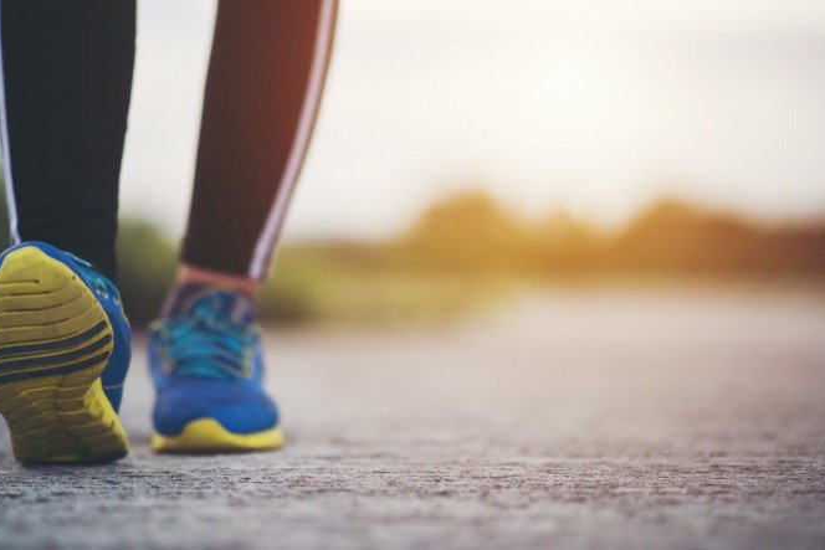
**Question:** What would a ruler say the shoe toe cap at (214,406) is, lengthwise? Tell me briefly.
**Answer:** Roughly 9.5 cm at its longest.

**Question:** For this image, determine the depth of the blue sneaker at (50,354). Answer in a sentence.
**Answer:** That's 97.4 cm.

**Question:** The shoe toe cap at (214,406) from the blue sneaker at (50,354), distance? Tell me briefly.
**Answer:** Around 20.3 cm, point to point.

